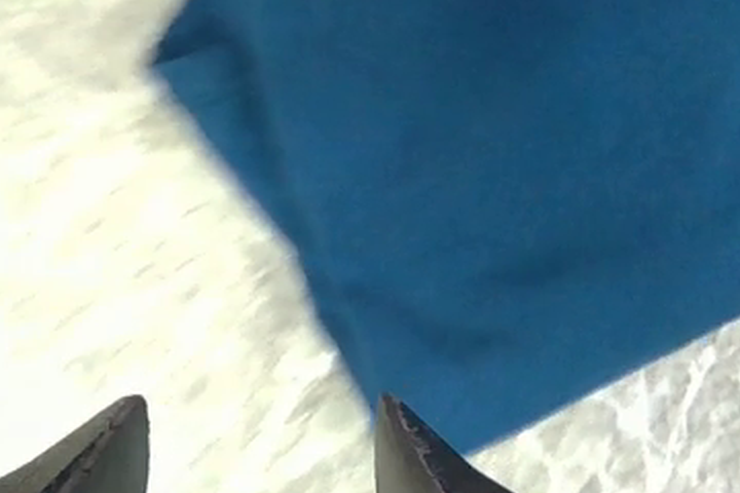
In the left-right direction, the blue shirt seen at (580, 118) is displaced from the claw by 10 centimetres to the right.
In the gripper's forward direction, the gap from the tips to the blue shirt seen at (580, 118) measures 13 centimetres.
